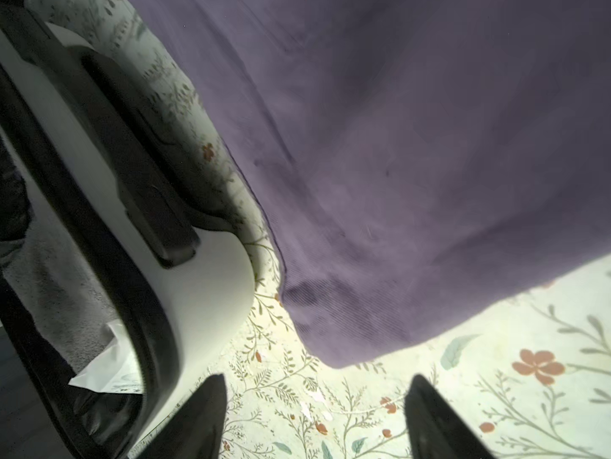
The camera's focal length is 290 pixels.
Q1. Scanning sideways across the image, starting from which edge, right or left, would the white packet at (110, 374) turn up sooner?
A1. Left.

Q2. From the camera's view, which side of the white packet at (110, 374), left or right, is nearer to the gripper?
A2. Right.

